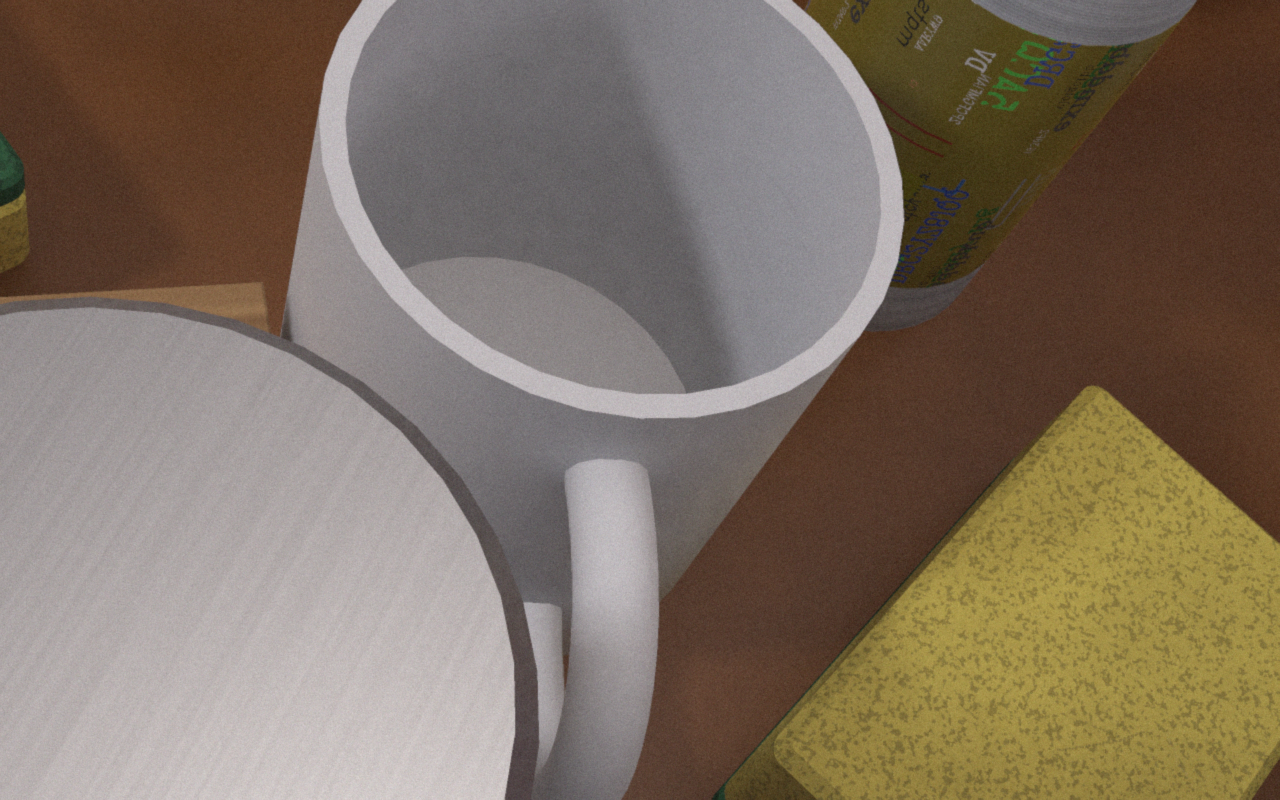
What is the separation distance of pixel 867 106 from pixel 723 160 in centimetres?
3.4

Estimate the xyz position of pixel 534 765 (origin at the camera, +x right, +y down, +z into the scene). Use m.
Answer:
(-0.007, 0.024, 0.116)

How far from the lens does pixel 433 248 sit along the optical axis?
0.947 ft

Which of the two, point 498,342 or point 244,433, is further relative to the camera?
point 498,342

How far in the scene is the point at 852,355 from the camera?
0.310 metres

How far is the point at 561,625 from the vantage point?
0.820 ft

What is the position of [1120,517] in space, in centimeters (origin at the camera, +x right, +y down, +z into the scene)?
(7.3, 1.8, 27.0)

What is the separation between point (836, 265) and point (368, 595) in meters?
0.129

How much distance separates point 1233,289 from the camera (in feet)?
1.116

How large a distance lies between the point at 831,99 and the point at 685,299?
0.059m

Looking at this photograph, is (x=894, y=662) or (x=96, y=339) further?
(x=894, y=662)

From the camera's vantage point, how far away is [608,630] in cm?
19.7

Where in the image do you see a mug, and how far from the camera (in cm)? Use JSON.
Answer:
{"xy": [595, 268], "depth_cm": 29.3}

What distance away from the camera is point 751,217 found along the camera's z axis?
0.846 ft

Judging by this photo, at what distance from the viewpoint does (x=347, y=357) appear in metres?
0.215

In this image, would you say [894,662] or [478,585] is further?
[894,662]

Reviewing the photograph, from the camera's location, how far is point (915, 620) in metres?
0.252

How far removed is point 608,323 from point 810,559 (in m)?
0.051
